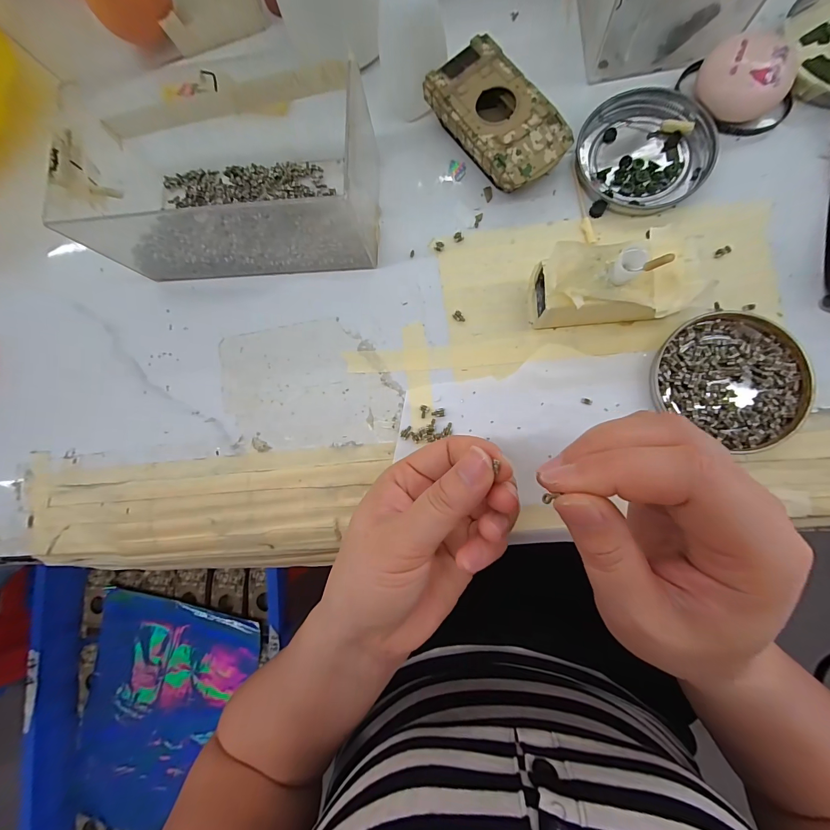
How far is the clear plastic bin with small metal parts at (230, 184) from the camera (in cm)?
23.0
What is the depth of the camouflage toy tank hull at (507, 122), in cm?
23.0
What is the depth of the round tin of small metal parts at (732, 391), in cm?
20.4
